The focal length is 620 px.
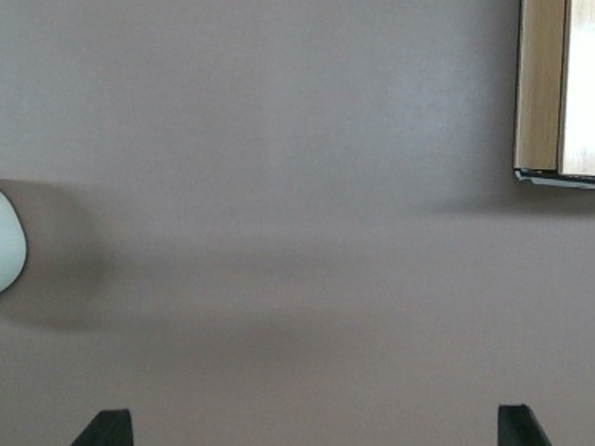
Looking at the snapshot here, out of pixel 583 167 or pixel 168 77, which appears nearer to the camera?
pixel 583 167

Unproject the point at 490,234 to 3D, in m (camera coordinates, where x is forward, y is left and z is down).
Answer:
(0.619, -0.198, 0.012)

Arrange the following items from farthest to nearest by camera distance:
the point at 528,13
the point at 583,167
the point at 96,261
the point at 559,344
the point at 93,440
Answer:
the point at 96,261 > the point at 559,344 > the point at 528,13 > the point at 583,167 > the point at 93,440

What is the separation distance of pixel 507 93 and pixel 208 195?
323 millimetres

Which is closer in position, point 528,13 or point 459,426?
point 528,13

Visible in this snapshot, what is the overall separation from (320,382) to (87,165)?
331mm

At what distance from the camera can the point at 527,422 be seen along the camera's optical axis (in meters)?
0.12

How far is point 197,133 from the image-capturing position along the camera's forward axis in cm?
64.0

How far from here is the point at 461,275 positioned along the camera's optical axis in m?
0.63

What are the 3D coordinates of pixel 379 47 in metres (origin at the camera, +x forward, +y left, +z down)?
(0.609, -0.083, -0.178)

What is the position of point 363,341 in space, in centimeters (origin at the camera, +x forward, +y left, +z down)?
(64.6, -7.0, 12.3)

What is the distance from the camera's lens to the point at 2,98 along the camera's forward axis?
2.158 ft

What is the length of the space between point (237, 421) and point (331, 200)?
25.5 cm

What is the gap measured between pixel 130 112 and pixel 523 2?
1.347 ft

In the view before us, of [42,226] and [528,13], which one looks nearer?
[528,13]

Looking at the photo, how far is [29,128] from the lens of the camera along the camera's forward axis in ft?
2.16

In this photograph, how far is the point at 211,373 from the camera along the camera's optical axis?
66.8 cm

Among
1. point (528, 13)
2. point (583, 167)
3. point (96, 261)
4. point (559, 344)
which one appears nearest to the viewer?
point (583, 167)

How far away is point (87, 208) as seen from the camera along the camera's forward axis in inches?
26.07

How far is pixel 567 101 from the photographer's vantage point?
45.1 cm

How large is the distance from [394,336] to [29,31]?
48.9cm

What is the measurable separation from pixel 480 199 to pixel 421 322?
142 mm

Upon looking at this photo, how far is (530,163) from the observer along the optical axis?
23.07 inches
